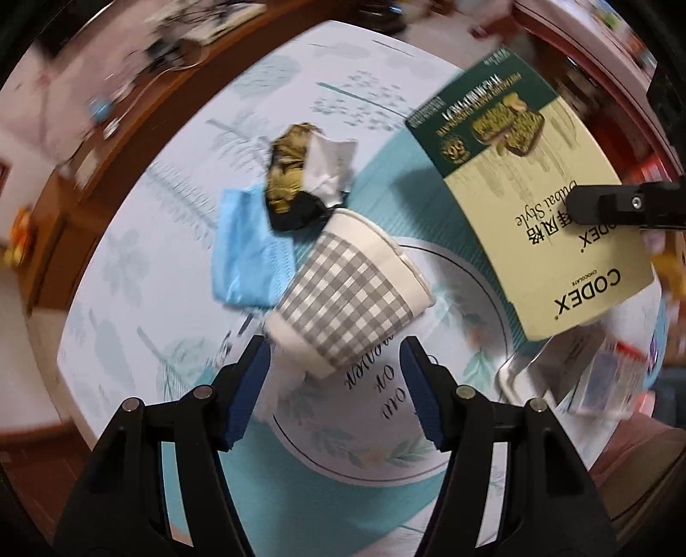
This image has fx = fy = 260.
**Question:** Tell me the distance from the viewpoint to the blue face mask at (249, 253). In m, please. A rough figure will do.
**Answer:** 0.19

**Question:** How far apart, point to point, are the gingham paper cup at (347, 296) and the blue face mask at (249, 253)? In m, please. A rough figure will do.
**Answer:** 0.09

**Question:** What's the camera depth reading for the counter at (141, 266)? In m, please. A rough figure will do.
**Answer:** 0.21

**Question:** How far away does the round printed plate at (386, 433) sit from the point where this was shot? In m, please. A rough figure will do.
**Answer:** 0.17

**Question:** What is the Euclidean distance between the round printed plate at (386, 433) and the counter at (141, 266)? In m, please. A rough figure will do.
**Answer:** 0.27

